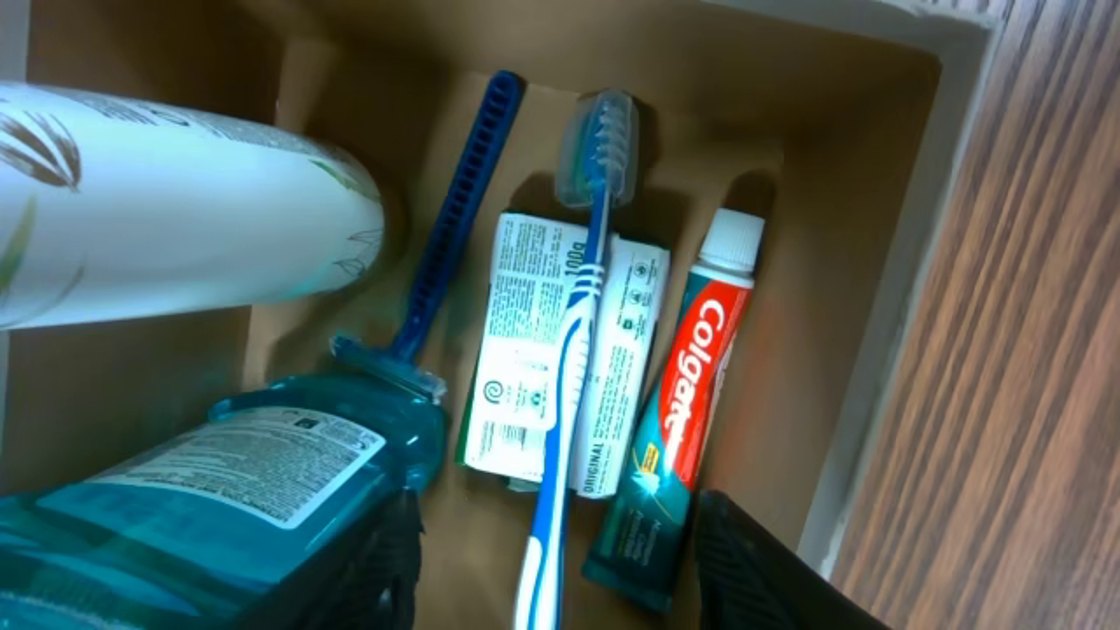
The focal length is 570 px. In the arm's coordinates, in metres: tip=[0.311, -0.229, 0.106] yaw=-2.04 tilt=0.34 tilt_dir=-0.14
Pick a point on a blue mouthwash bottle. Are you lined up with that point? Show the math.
Blue mouthwash bottle: at (153, 548)
Going straight down, the gripper lands at: (587, 391)
Offset right in the image ~ -0.077 m
Offset up in the image ~ -0.013 m
Image right, in the arm's axes = (cos(yaw), sin(yaw)) = (cos(-2.04), sin(-2.04)) = (-0.452, -0.892)
Image up, in the arm's axes = (-sin(yaw), cos(yaw)) = (0.892, -0.452)
Move = offset right * image right + offset up * image up = -0.077 * (-0.452, -0.892) + (-0.013) * (0.892, -0.452) = (0.023, 0.075) m
Goal = tip + move = (0.311, -0.229) + (0.023, 0.075) = (0.334, -0.154) m
Length of the move = sqrt(0.023**2 + 0.075**2) = 0.078 m
Lined up (within 0.02 m)? 0.078 >= 0.02, so no
